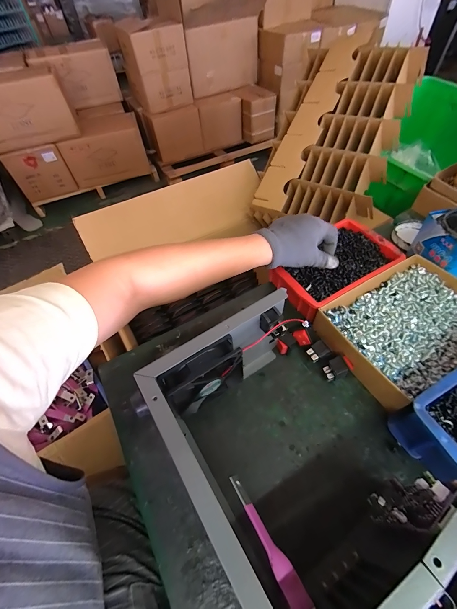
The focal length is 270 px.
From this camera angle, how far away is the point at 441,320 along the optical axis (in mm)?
405

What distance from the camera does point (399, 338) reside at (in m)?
0.390

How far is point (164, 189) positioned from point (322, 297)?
56.6 cm

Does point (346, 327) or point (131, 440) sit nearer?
point (131, 440)

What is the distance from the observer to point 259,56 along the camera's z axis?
205.1 cm

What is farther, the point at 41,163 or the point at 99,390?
the point at 41,163

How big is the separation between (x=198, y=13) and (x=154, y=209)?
1924 millimetres

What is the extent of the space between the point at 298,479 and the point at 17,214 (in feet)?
7.313

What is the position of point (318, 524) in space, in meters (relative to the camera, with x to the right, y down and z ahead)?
(0.098, 0.239, 0.293)

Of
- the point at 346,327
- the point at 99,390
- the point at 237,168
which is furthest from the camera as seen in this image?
the point at 237,168

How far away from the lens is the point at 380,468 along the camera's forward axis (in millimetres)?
318

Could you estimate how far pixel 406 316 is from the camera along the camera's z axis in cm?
41.4

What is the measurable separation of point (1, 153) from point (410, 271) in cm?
222.3

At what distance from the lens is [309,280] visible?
43.6cm

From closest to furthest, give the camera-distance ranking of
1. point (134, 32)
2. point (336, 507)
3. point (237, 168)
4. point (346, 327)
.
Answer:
point (336, 507), point (346, 327), point (237, 168), point (134, 32)

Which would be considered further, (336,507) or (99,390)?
(99,390)

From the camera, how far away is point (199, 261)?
349 millimetres

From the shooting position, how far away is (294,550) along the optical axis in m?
0.280

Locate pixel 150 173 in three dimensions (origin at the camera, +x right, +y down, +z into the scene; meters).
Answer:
(-0.595, -1.003, 2.066)

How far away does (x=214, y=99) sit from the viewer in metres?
2.045

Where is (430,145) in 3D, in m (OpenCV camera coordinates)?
(0.814, -0.643, 1.088)

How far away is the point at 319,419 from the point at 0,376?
0.341 metres

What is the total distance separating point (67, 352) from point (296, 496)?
0.292 m
